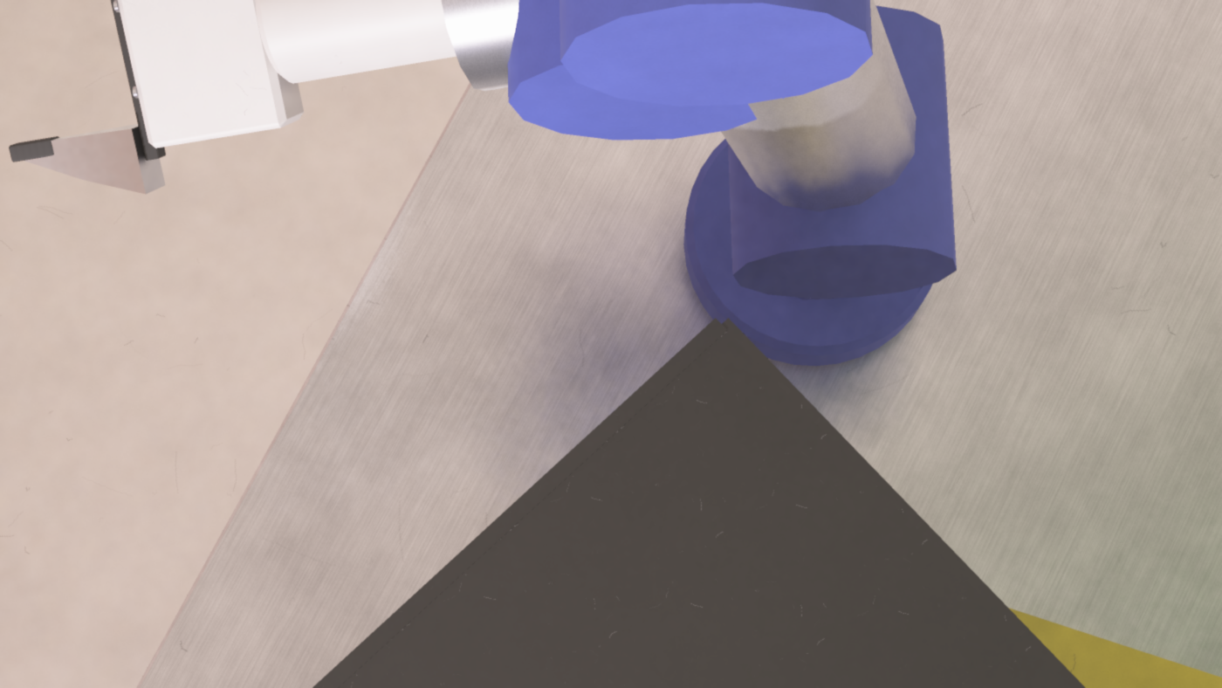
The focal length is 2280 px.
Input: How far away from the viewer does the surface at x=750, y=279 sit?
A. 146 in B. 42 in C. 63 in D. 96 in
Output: B.
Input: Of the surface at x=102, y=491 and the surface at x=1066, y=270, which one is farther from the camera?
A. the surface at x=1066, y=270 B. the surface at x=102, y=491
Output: B.
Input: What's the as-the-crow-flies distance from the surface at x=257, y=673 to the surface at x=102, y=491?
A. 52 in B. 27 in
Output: B.
